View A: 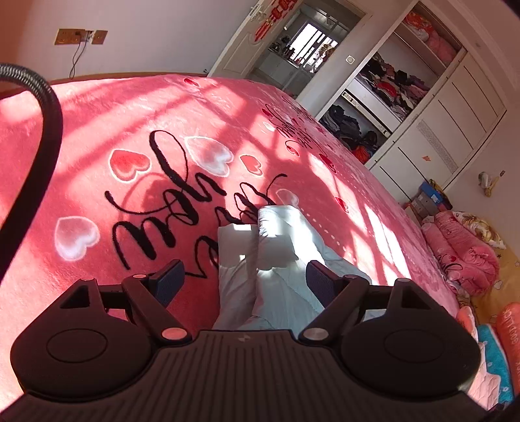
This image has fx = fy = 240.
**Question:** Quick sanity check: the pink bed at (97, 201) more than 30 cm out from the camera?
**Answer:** No

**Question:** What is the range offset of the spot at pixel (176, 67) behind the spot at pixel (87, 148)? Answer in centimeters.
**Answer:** About 133.5 cm

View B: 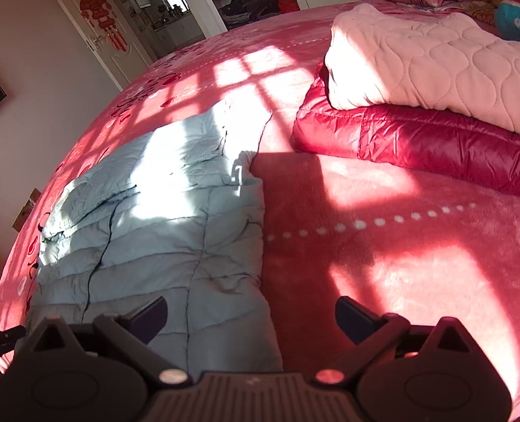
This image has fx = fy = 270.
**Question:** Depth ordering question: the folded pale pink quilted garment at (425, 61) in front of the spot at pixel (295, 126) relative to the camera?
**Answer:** Yes

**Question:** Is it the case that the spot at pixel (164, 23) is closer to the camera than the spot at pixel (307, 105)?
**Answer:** No

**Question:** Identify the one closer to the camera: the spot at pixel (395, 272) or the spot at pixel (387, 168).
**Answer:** The spot at pixel (395, 272)

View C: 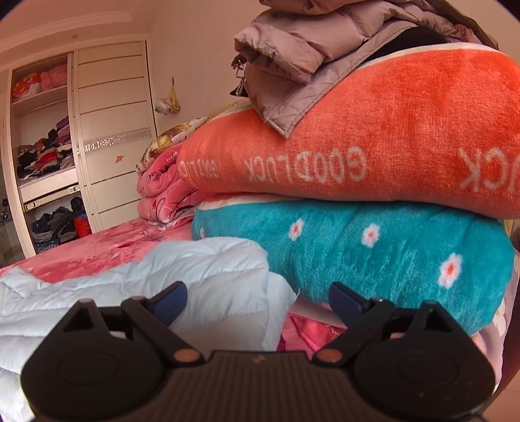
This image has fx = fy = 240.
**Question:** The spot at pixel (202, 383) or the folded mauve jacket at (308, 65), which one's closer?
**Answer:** The spot at pixel (202, 383)

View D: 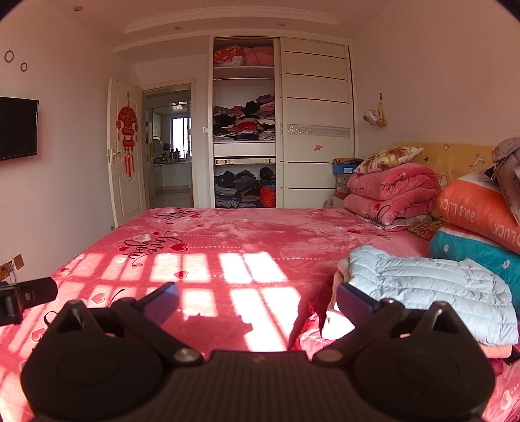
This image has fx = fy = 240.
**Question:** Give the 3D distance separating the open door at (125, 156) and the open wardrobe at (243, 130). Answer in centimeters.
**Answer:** About 131.0 cm

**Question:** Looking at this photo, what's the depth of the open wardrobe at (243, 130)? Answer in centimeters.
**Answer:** About 236.6 cm

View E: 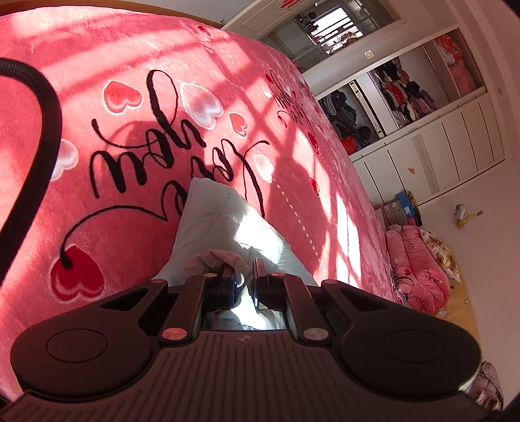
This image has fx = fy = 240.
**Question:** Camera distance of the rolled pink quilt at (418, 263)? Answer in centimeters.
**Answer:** About 112.7 cm

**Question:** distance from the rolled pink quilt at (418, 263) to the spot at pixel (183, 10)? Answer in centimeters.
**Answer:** About 224.2 cm

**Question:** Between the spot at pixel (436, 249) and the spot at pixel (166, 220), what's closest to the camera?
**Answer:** The spot at pixel (166, 220)

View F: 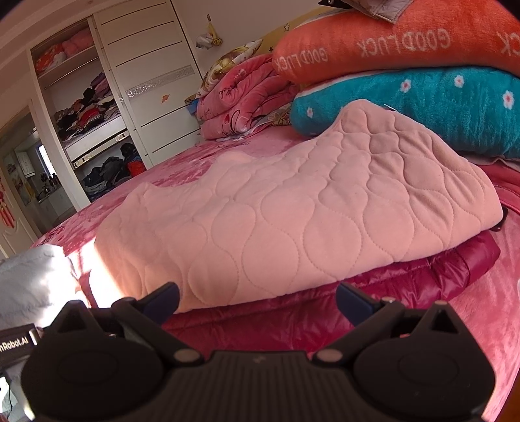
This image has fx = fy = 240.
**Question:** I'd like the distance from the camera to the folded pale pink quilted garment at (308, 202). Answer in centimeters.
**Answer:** About 18.2 cm

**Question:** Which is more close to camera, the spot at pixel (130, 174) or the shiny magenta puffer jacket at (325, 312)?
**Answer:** The shiny magenta puffer jacket at (325, 312)

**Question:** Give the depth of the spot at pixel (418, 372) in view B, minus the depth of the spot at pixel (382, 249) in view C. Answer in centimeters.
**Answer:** -16.3 cm

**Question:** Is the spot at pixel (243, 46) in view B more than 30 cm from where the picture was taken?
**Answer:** Yes

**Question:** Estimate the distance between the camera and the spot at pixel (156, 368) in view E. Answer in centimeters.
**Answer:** About 4.8 cm

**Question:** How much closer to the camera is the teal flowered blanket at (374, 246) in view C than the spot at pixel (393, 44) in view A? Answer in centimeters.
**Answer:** 152.8 cm

